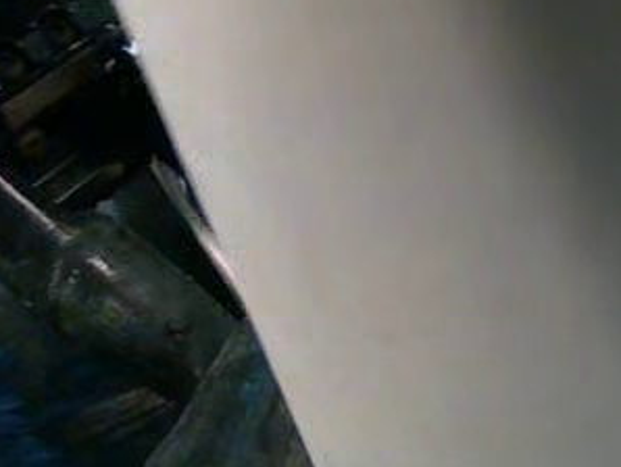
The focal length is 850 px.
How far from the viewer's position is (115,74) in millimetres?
130

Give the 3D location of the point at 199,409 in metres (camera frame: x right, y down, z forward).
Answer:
(-0.008, 0.013, 0.067)

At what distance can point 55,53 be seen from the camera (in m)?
0.126

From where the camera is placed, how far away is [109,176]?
140 mm

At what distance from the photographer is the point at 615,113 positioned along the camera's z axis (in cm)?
4.7

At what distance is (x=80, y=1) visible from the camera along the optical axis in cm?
12.8

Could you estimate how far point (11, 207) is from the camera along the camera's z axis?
0.415 ft

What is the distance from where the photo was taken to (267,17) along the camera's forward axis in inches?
2.02

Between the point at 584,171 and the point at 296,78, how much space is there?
0.019 metres

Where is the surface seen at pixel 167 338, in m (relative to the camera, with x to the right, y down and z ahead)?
(-0.018, 0.013, 0.115)

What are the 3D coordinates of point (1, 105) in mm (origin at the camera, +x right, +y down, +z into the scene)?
(-43, -18, 125)

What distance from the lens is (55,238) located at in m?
0.124

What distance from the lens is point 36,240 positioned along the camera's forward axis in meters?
0.125
